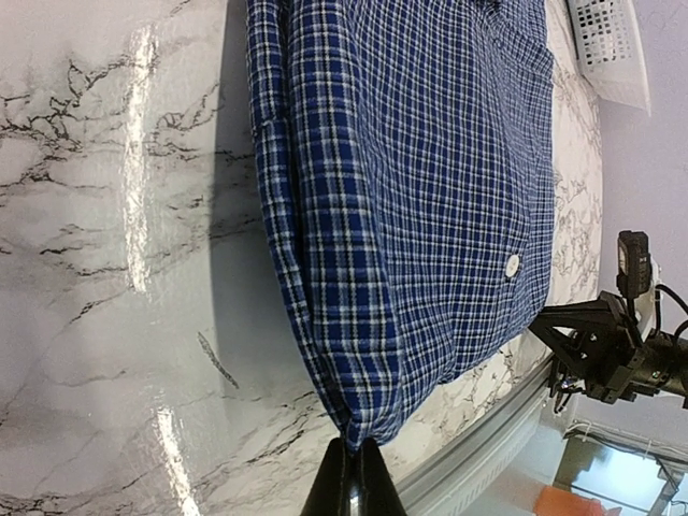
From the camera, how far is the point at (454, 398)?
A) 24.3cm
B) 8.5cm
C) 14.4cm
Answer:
A) 24.3cm
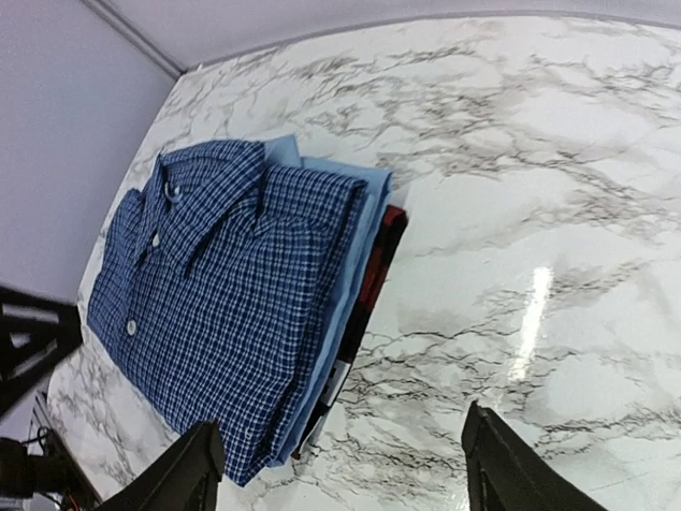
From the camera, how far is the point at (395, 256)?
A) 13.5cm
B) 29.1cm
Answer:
B) 29.1cm
